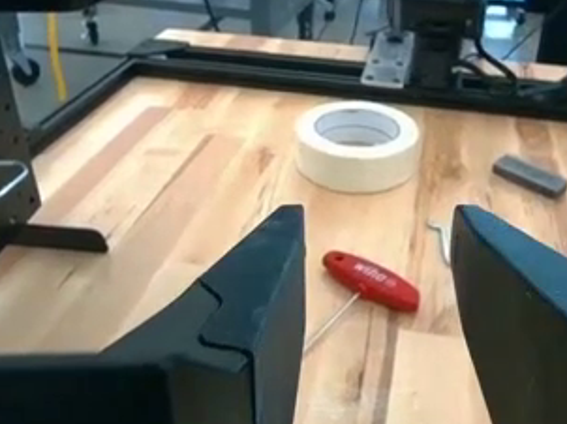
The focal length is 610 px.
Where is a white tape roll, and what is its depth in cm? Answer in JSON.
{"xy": [363, 166], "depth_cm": 53.3}
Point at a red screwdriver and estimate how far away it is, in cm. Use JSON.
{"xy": [376, 286], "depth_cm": 41.8}
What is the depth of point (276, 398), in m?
0.081
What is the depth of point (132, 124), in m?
0.648
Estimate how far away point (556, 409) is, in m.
0.069
